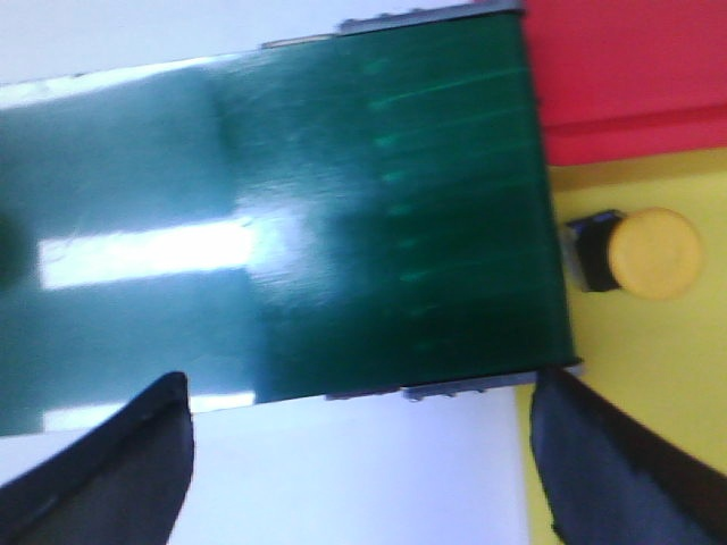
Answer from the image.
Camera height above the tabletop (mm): 308
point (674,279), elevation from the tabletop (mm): 77
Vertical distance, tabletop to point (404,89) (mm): 73
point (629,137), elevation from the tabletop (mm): 33
